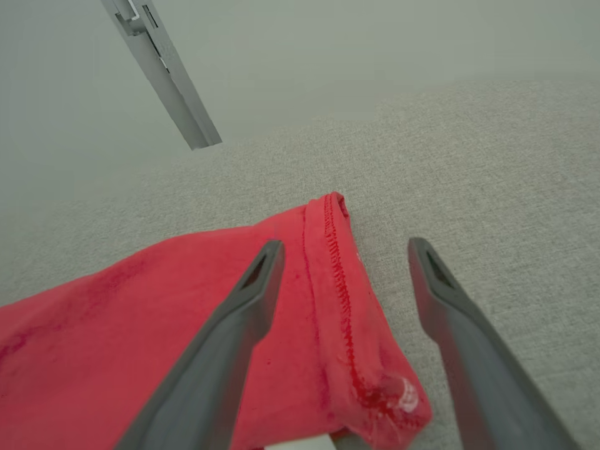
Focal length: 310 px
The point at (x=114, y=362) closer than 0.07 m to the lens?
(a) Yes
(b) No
(b)
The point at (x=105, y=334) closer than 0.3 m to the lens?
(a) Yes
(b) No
(a)
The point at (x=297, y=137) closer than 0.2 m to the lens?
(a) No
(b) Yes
(a)
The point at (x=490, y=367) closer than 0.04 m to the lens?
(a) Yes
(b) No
(b)
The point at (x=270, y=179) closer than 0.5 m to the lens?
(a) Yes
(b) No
(a)
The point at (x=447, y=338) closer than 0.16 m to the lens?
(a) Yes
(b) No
(a)
